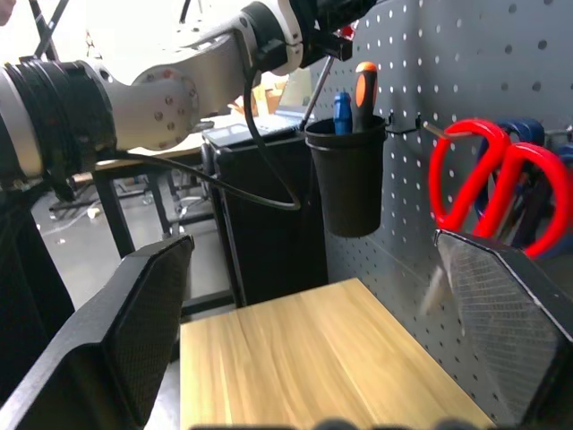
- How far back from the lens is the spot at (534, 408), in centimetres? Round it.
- About 7 cm from the camera.
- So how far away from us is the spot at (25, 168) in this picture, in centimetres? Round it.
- Close to 19 cm.
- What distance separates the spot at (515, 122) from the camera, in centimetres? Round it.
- Around 21 cm.
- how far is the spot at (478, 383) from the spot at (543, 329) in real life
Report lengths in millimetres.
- Just about 344 mm.
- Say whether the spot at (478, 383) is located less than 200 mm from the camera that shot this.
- No.
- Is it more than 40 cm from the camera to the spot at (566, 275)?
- No.
